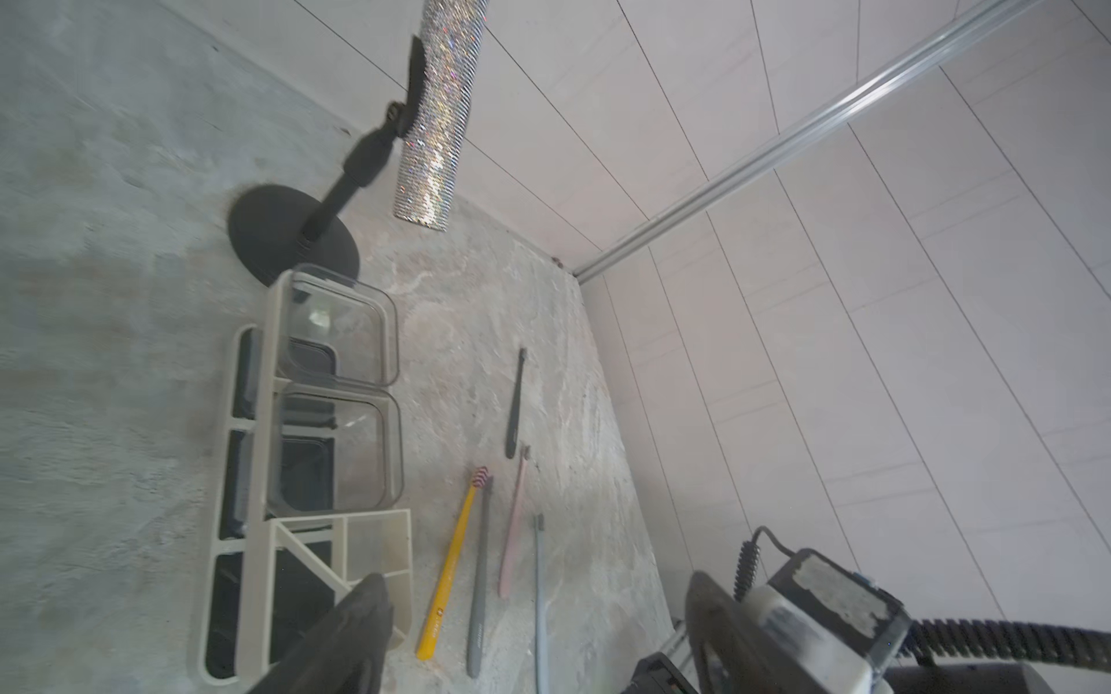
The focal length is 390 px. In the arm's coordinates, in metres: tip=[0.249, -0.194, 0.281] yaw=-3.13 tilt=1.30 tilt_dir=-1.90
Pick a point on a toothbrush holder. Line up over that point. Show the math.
Toothbrush holder: pixel (264, 458)
Where the gripper would land: (259, 636)
Error right in the picture ≈ -0.026 m
Error up in the picture ≈ 0.076 m
Picture right, in the arm's axes = (cos(yaw), sin(yaw)) = (cos(-3.13), sin(-3.13)) = (-1.000, -0.012)
Picture up, in the arm's axes = (-sin(yaw), cos(yaw)) = (0.012, -1.000)
Move = error right × picture right + error up × picture up = -0.026 × (-1.000, -0.012) + 0.076 × (0.012, -1.000) = (0.027, -0.076) m
Goal = tip + move = (0.249, -0.194) + (0.027, -0.076) = (0.276, -0.270) m
Distance to move = √(0.027² + (-0.076)²) = 0.081 m
Lined up before moving (within 0.02 m)? 0.081 ≥ 0.02, so no
